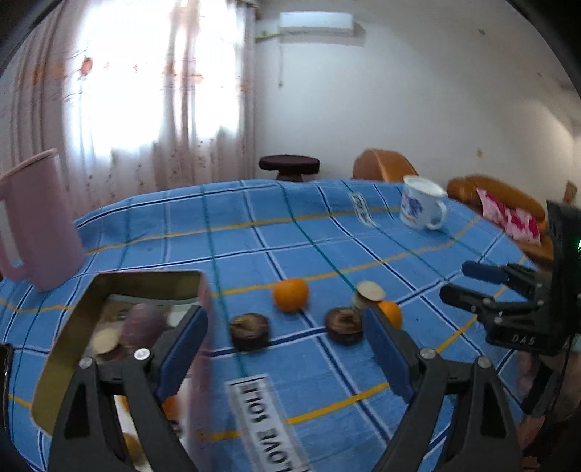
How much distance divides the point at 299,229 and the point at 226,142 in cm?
185.9

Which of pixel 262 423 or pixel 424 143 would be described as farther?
pixel 424 143

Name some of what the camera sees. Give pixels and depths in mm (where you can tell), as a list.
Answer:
- gold tin (72,323)
- pink jug (35,222)
- purple fruit (140,326): 146 mm

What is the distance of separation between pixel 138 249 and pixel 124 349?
219 millimetres

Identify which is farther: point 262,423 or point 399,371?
point 262,423

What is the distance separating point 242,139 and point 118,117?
1.458 m

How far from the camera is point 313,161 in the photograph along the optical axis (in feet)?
6.658

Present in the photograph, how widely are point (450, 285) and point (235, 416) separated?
0.203 m

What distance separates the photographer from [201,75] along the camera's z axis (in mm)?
1209

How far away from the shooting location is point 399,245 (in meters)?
0.355

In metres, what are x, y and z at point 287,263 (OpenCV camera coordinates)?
(0.005, 0.021, 0.302)

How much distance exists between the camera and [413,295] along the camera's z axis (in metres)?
0.246

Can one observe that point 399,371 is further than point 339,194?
No

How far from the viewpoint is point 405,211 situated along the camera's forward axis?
42.9 cm

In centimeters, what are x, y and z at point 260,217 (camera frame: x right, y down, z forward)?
(-4.2, -5.5, 39.7)

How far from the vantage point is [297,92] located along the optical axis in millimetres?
2036

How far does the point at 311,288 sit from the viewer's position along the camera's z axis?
261mm

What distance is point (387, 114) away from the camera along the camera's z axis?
6.361 ft
